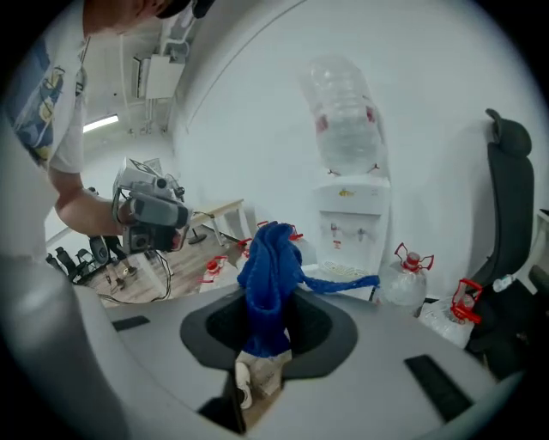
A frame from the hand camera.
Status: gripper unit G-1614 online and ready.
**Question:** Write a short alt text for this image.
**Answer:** Wide-angle wrist camera view of a blue cloth held up in a white-walled room with a water dispenser.

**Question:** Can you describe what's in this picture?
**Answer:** A fisheye view shows a blue cloth in front of a gripper, with a water dispenser, large clear bottles and a black chair along a white wall, and a person holding a device on the left.

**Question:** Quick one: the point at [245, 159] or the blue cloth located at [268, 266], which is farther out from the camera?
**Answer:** point at [245, 159]

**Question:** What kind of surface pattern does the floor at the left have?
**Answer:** Wood-like planks

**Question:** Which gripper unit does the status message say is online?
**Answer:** The status message says unit G-1614 is online.

